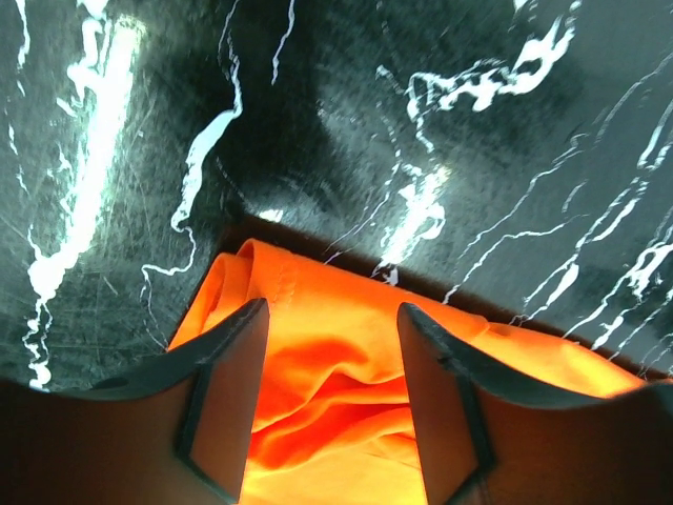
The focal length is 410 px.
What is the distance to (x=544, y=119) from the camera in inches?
6.52

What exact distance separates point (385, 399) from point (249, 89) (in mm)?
158

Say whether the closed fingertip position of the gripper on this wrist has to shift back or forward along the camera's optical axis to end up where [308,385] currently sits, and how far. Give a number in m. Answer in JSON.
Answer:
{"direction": "forward", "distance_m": 0.038}

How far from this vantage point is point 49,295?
0.153 m

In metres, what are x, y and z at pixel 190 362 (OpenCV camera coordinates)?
(-0.031, 0.022, 0.086)

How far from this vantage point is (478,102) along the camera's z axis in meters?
0.155

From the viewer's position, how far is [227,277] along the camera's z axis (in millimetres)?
154

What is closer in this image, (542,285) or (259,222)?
(259,222)

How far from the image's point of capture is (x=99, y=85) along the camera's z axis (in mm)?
121

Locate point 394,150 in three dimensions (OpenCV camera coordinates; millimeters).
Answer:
(22, -40, 157)

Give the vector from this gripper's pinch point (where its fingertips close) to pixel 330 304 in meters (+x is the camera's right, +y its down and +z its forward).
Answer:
(-0.001, 0.000, 0.012)

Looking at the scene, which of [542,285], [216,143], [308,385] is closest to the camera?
[216,143]

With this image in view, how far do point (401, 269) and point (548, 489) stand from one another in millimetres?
140

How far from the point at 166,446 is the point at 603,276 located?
0.806 ft

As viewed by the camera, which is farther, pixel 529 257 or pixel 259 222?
pixel 529 257

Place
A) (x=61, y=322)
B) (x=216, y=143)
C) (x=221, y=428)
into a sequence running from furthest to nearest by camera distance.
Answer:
(x=61, y=322)
(x=216, y=143)
(x=221, y=428)

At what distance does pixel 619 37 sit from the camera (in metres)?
0.155

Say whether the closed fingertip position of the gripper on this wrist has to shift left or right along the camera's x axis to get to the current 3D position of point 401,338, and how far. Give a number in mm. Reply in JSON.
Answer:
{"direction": "right", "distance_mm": 24}

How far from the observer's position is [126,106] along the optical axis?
126 mm

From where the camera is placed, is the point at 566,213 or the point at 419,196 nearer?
the point at 419,196

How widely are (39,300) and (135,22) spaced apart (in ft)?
0.349

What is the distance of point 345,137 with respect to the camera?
14.9 cm

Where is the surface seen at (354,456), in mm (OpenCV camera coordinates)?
(10, 117, 239)

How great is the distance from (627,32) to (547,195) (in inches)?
2.66

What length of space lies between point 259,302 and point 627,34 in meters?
0.171

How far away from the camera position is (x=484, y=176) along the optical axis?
0.569 ft

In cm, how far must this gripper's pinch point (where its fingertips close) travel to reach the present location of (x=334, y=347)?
4.2
